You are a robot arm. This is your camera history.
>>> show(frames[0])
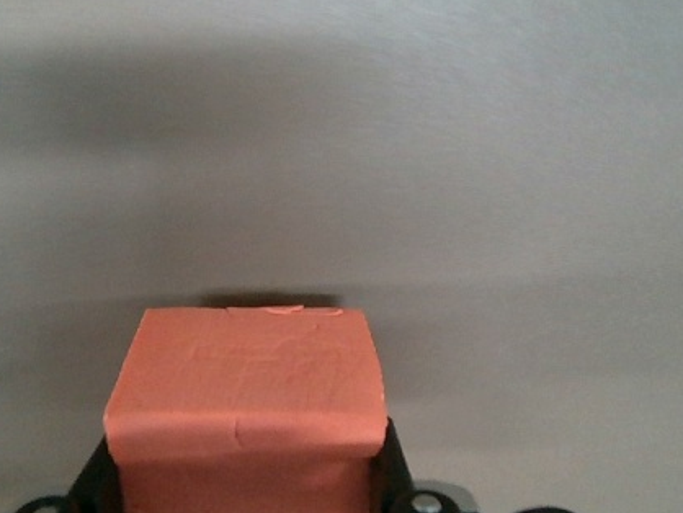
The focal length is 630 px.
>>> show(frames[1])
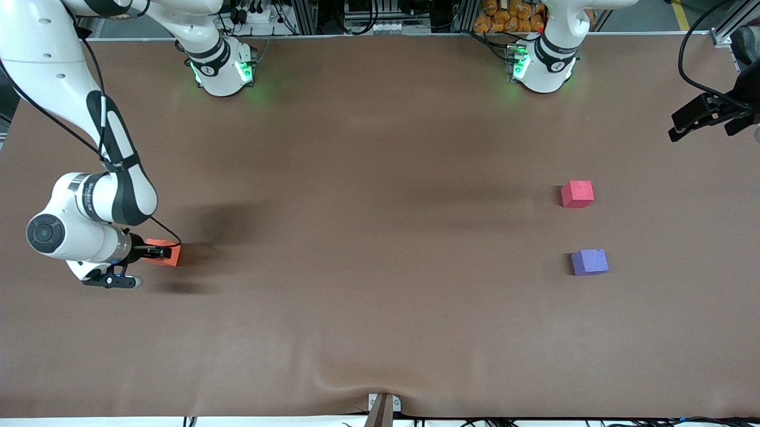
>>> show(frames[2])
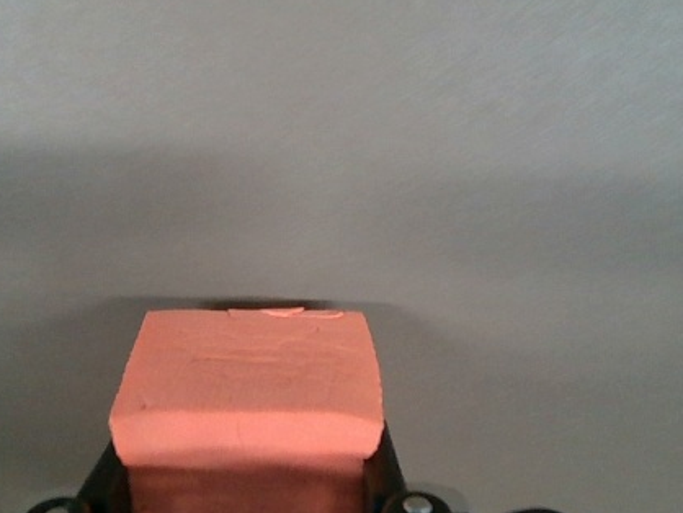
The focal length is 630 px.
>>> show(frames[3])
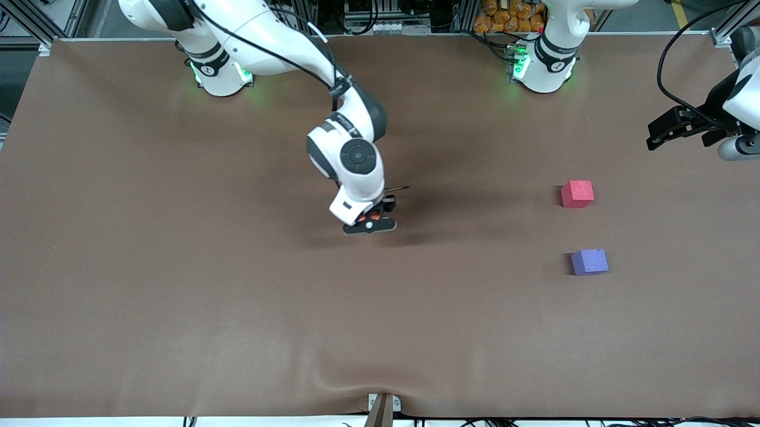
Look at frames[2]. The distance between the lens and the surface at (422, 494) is 122 millimetres.
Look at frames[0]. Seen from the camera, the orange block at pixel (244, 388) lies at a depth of 145 millimetres.
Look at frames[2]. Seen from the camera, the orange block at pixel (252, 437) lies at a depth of 137 millimetres.
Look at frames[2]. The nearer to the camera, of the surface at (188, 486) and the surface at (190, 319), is the surface at (188, 486).
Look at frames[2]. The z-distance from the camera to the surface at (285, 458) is 138 millimetres.
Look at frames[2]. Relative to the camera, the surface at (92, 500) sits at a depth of 120 millimetres.
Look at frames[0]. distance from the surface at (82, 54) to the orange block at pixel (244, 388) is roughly 103 millimetres
